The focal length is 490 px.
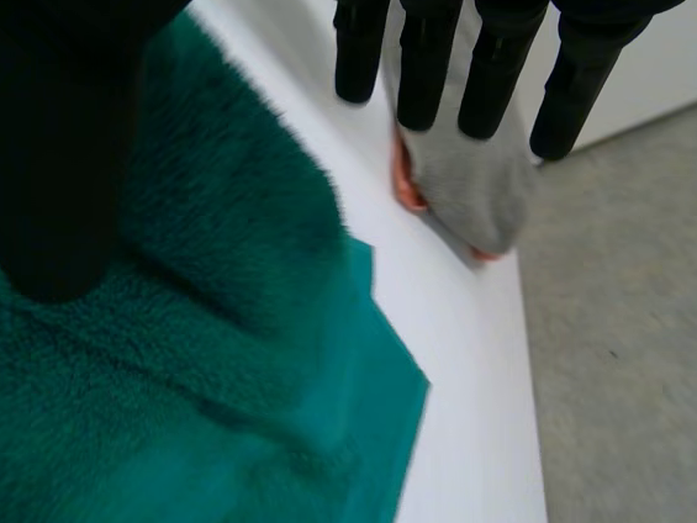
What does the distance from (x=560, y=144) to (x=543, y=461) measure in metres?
0.522

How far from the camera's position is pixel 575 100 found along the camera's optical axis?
0.130 m

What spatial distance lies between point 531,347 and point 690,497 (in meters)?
0.234

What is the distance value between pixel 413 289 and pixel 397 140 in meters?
0.142

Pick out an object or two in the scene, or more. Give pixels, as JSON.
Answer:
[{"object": "towel", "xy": [174, 412]}]

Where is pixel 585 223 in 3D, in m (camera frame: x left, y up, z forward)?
(-0.345, 0.055, 0.711)

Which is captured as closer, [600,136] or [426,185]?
[426,185]

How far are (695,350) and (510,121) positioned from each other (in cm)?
32.5

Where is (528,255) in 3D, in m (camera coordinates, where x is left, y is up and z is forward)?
(-0.273, 0.008, 0.740)

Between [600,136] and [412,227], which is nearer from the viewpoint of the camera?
[412,227]

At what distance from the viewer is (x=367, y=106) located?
1.395ft

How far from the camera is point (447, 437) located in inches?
15.00

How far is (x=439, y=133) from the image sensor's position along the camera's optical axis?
0.442 m

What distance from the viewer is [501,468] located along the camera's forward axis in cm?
45.5

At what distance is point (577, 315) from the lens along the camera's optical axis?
2.095 ft

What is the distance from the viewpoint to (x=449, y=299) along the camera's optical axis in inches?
18.11

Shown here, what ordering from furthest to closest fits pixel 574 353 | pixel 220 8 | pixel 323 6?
pixel 574 353
pixel 323 6
pixel 220 8

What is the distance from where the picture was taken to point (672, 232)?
2.049 feet
